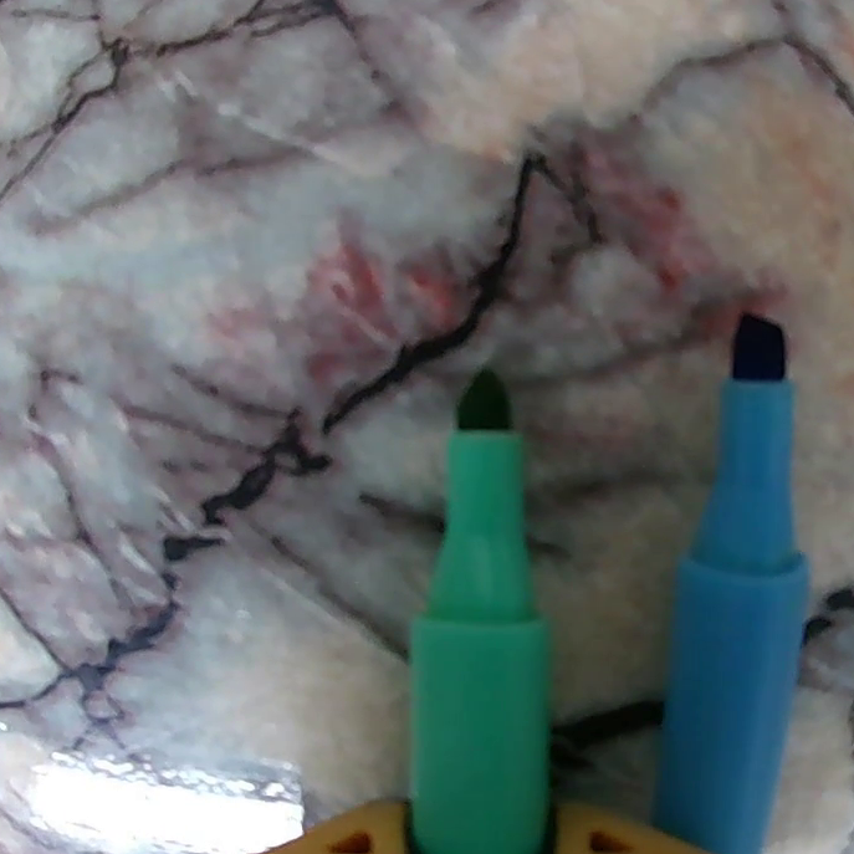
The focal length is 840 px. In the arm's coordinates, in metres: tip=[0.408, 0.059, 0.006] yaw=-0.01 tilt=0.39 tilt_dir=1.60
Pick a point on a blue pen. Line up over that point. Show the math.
Blue pen: at (736, 613)
Spot straight below the gripper: (503, 775)
Error right in the picture ≈ 0.025 m
Error up in the picture ≈ 0.023 m
Picture right, in the arm's axes = (cos(yaw), sin(yaw)) = (cos(-0.01), sin(-0.01)) = (1.000, -0.010)
Picture up, in the arm's axes = (-sin(yaw), cos(yaw)) = (0.010, 1.000)
Move = error right · picture right + error up · picture up = 0.025 · (1.000, -0.010) + 0.023 · (0.010, 1.000) = (0.025, 0.023) m
Target = tip + move = (0.408, 0.059) + (0.025, 0.023) = (0.433, 0.082) m
Distance to move = √(0.025² + 0.023²) = 0.034 m
Lined up already (within 0.02 m)? 0.034 ≥ 0.02, so no
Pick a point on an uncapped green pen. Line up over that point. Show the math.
Uncapped green pen: at (479, 587)
Spot straight below the gripper: (503, 775)
Error right in the picture ≈ -0.002 m
Error up in the picture ≈ 0.027 m
Picture right, in the arm's axes = (cos(yaw), sin(yaw)) = (cos(-0.01), sin(-0.01)) = (1.000, -0.010)
Picture up, in the arm's axes = (-sin(yaw), cos(yaw)) = (0.010, 1.000)
Move = error right · picture right + error up · picture up = -0.002 · (1.000, -0.010) + 0.027 · (0.010, 1.000) = (-0.002, 0.027) m
Target = tip + move = (0.408, 0.059) + (-0.002, 0.027) = (0.406, 0.086) m
Distance to move = √((-0.002)² + 0.027²) = 0.027 m
Lined up already (within 0.02 m)? 0.027 ≥ 0.02, so no
